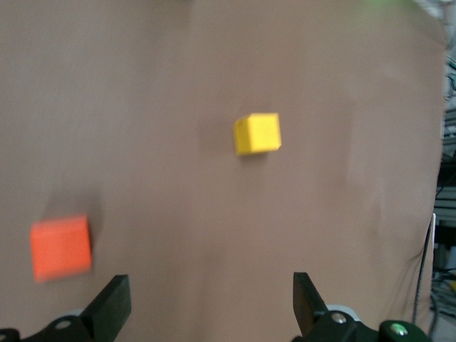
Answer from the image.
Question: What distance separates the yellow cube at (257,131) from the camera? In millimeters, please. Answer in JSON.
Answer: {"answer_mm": 398}

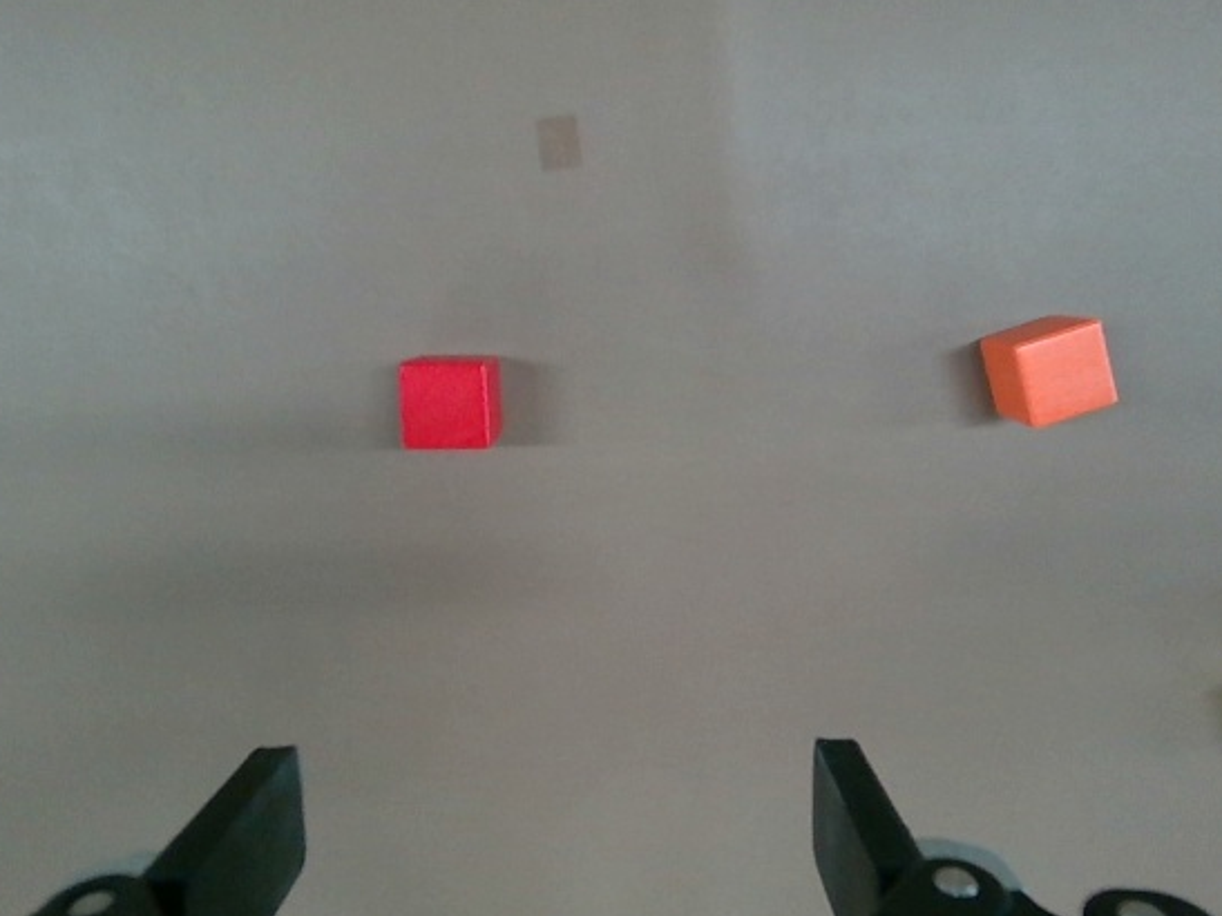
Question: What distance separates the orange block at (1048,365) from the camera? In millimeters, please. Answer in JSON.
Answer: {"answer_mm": 472}

